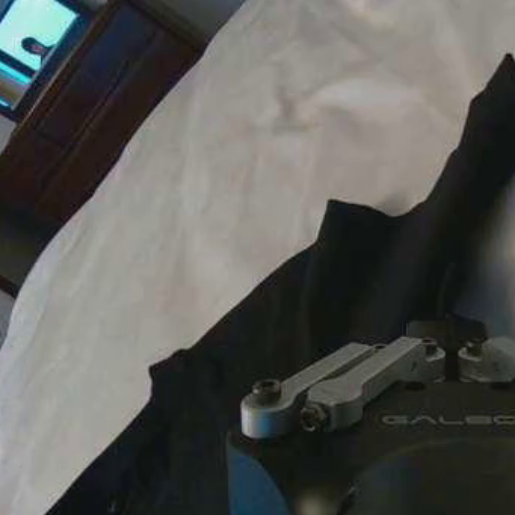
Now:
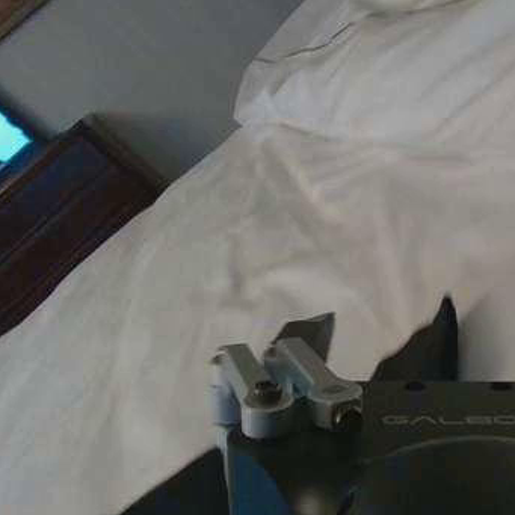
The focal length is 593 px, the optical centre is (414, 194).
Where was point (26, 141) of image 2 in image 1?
[74, 15]
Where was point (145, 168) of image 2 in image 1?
[195, 32]
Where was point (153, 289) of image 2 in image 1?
[207, 130]
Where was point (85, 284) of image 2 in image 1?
[147, 141]
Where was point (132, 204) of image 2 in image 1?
[187, 69]
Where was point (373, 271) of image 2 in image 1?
[435, 63]
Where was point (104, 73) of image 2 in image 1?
out of view
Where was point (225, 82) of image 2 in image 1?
out of view
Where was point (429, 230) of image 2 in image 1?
[499, 4]
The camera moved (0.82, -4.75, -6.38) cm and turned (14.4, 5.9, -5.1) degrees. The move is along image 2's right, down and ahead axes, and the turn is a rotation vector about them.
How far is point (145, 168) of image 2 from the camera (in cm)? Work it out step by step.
In image 1: (195, 32)
Lens distortion: small
With the camera's turn undone = (195, 32) rotated by (-14.4, -5.9, 5.1) degrees = (142, 160)
Parallax in y = 160 − 168 = -8 px, too small to triangulate
Depth ≈ 314.2 cm
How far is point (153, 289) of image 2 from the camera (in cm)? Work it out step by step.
In image 1: (207, 130)
Lens distortion: small
With the camera's turn undone = (207, 130) rotated by (-14.4, -5.9, 5.1) degrees = (135, 258)
Parallax in y = 258 − 289 = -31 px
Pixels from centre = 258 − 194 = 64 px
Depth = (focal length × move down − pixels from centre × move ahead) / parallax = (593 × (-4.75) − 64 × (-6.38)) / (-31) = (-2816.75 − (-408.32)) / (-31) = -2408.43 / (-31) = 77.7 cm
